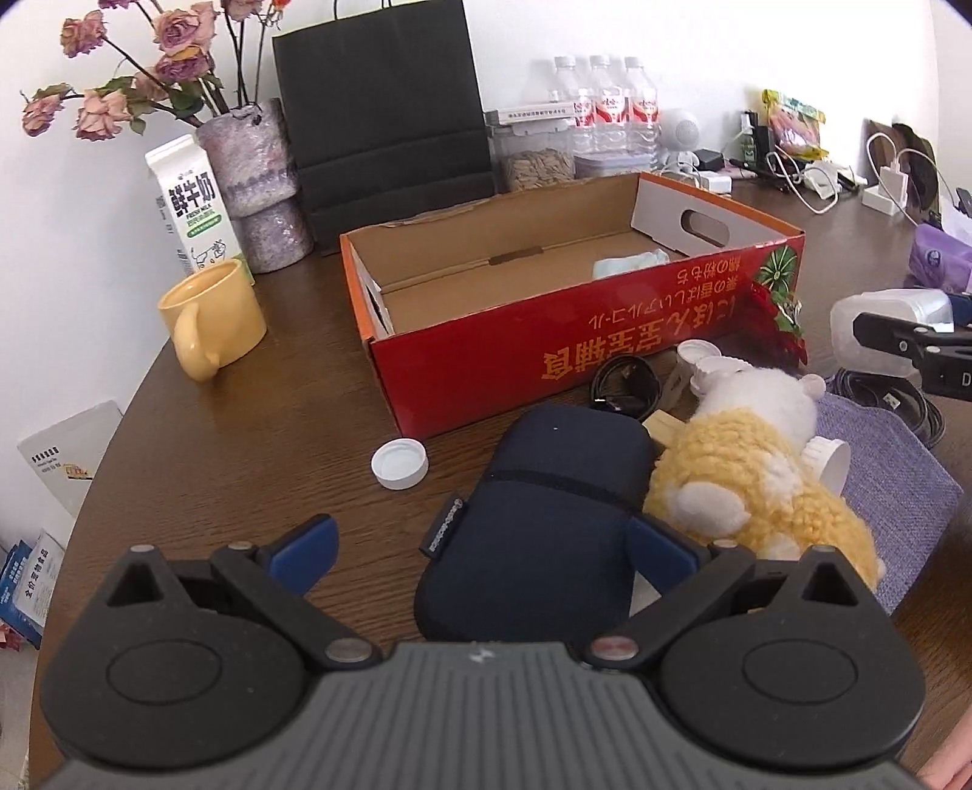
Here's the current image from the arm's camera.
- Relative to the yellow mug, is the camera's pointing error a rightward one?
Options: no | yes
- yes
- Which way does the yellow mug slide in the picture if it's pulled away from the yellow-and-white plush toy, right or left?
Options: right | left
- left
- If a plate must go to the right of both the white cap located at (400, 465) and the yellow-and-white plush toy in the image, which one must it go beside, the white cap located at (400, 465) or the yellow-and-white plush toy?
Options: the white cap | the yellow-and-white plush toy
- the yellow-and-white plush toy
